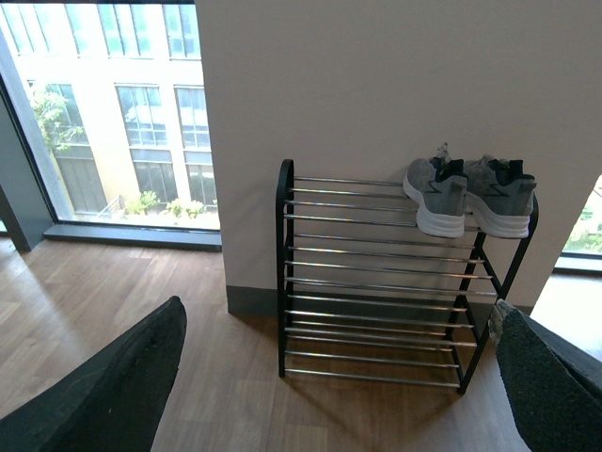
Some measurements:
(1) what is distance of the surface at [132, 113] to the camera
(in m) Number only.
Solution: 1.345
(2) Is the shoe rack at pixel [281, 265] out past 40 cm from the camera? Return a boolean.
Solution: true
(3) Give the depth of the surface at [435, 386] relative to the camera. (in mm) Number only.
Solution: 919
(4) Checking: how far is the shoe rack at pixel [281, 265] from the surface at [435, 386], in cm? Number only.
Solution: 49.7
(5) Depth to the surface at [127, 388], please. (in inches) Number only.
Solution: 2.8
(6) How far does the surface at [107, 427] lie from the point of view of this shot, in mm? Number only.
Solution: 68
